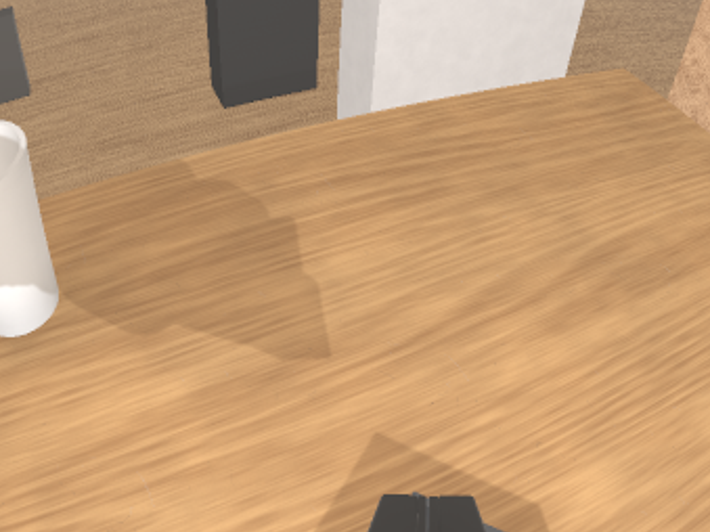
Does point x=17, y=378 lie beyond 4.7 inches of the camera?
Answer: Yes.
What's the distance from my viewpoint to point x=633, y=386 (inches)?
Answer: About 11.9 inches.
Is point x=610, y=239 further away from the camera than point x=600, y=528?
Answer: Yes.
